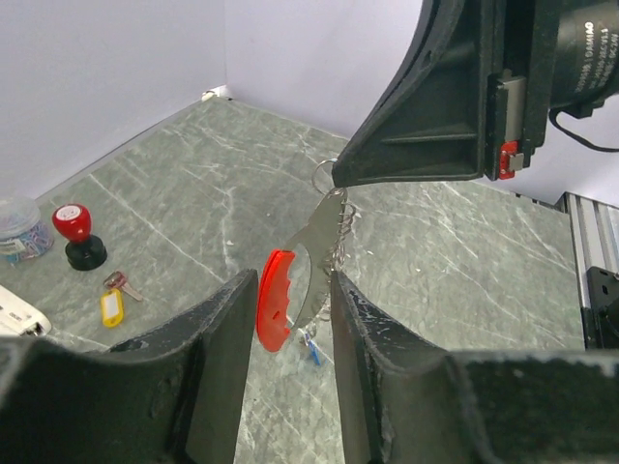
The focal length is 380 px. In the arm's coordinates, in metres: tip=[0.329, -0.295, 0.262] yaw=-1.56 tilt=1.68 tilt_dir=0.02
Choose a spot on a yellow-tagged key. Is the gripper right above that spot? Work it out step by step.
Yellow-tagged key: pixel (112, 311)
Spot straight below the gripper: below the picture
Gap right in the picture ≈ -0.189 m
Gap up in the picture ≈ 0.134 m
Picture right, in the arm's axes = (cos(yaw), sin(yaw)) = (cos(-1.56), sin(-1.56)) = (0.011, -1.000)
Picture up, in the arm's axes = (-sin(yaw), cos(yaw)) = (1.000, 0.011)
Move = gap right · picture right + gap up · picture up = -0.189 · (0.011, -1.000) + 0.134 · (1.000, 0.011) = (0.132, 0.190) m
Goal = tip + move = (0.329, -0.295) + (0.132, 0.190) = (0.461, -0.105) m
Length of the move = √(0.132² + 0.190²) = 0.231 m
Lined up (within 0.02 m)? 0.231 ≥ 0.02, so no
